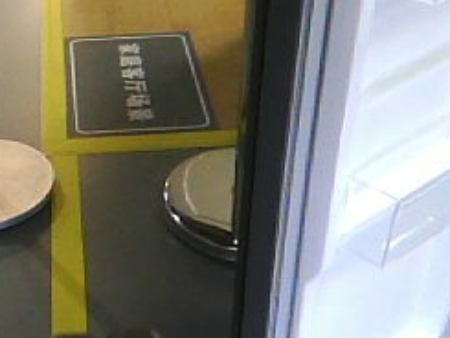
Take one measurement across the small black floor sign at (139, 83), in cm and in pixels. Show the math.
Real span ~ 29.1 cm
Edges: (69, 87), (201, 80)
Span in pixels = sqrt((201 - 69)**2 + (87 - 80)**2) = 132 px
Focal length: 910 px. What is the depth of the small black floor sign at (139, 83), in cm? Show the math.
Depth = focal length * real span / span in pixels = 910 * 29.1 / 132 = 200.6 cm
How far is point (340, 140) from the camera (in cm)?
80.2
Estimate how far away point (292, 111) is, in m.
0.79
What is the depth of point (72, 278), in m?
1.47
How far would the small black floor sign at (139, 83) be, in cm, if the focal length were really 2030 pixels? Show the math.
Depth = focal length * real span / span in pixels = 2030 * 29.1 / 132 = 447.5 cm
